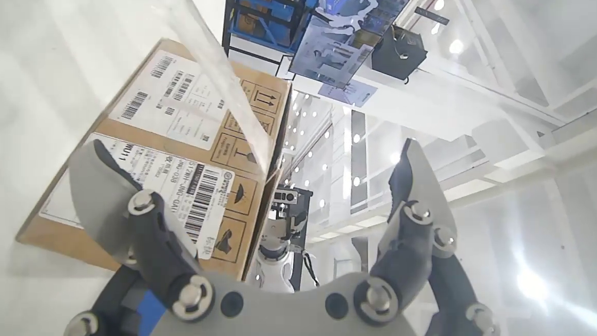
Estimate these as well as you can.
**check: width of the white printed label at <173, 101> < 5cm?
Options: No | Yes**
No

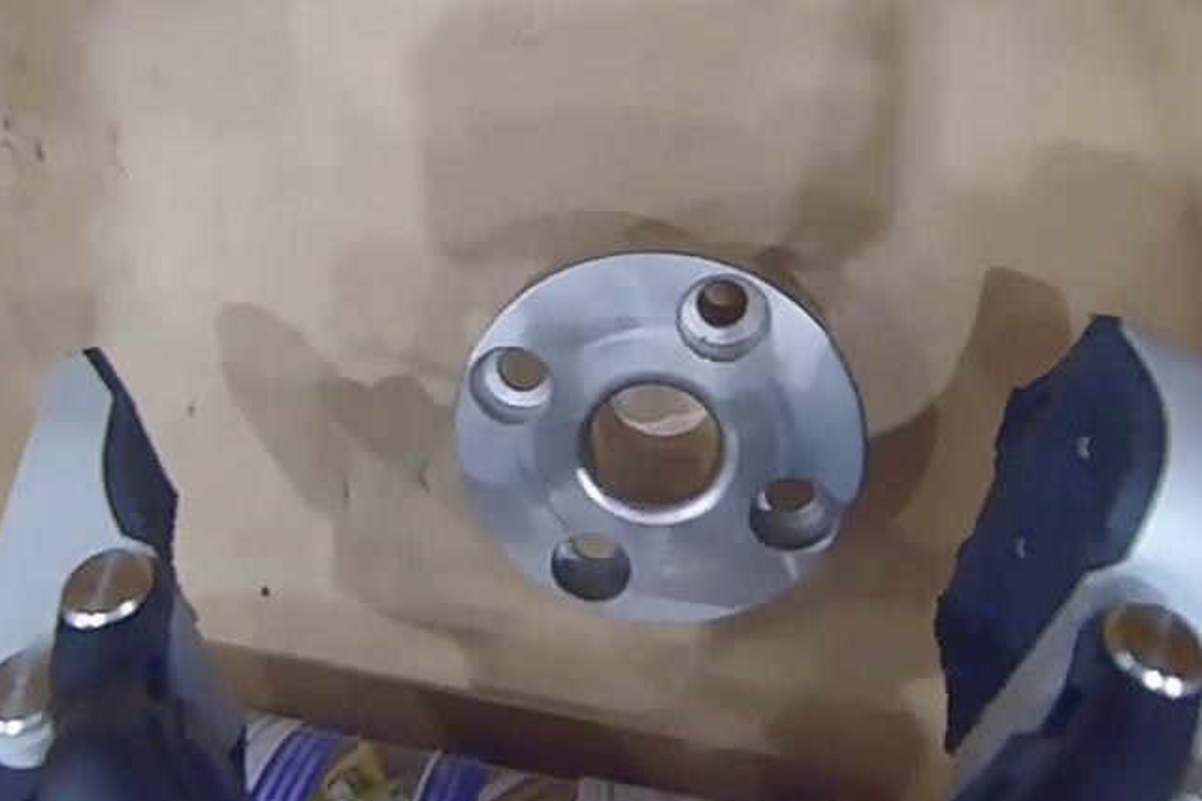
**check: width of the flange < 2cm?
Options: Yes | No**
No

